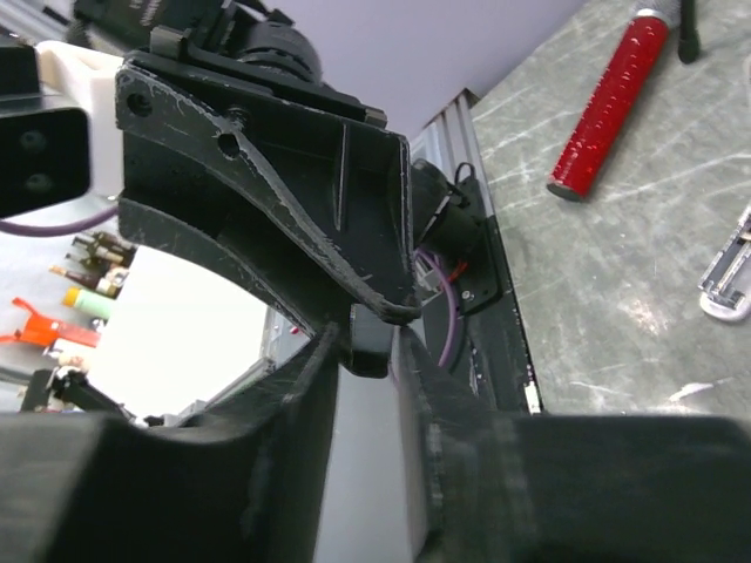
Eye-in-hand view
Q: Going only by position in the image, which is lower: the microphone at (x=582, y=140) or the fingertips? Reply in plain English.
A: The fingertips are lower in the image.
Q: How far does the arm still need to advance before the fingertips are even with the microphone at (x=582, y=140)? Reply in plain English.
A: Ignoring sideways offset, the microphone at (x=582, y=140) is ahead of the fingertips along the approach axis by 31.1 cm.
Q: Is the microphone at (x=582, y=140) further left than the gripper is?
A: no
